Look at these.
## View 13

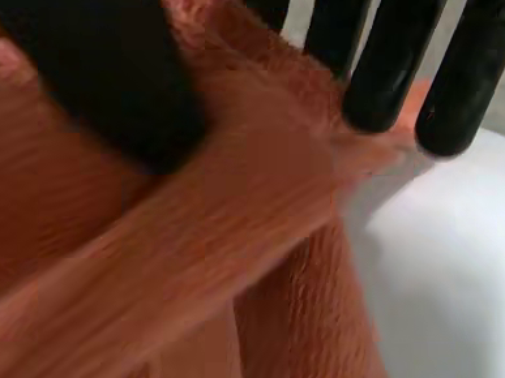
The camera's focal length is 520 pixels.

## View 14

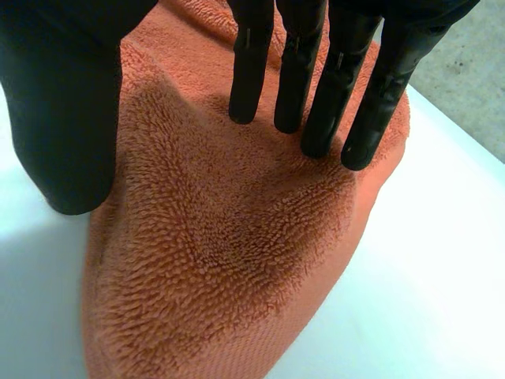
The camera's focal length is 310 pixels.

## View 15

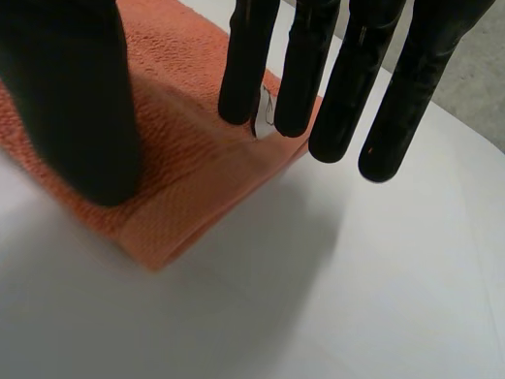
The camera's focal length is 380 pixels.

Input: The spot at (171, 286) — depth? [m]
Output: 0.125 m
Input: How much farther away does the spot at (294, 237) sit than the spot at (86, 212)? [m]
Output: 0.051 m
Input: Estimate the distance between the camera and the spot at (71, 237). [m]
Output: 0.116 m
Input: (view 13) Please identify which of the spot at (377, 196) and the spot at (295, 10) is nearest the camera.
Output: The spot at (377, 196)
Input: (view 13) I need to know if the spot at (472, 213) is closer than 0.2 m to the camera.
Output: No
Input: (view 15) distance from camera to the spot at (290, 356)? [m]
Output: 0.128 m
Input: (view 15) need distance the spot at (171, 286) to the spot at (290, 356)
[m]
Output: 0.046 m
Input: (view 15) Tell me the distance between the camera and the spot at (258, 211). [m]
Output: 0.172 m
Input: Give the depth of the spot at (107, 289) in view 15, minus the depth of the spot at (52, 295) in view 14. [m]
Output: -0.040 m
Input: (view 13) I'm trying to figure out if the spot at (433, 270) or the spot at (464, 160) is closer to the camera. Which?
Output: The spot at (433, 270)
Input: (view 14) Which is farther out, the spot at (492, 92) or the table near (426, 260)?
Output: The spot at (492, 92)
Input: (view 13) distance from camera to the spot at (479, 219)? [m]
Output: 0.336 m
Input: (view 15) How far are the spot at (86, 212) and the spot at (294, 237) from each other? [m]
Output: 0.089 m
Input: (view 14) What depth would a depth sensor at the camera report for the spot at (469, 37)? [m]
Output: 0.541 m
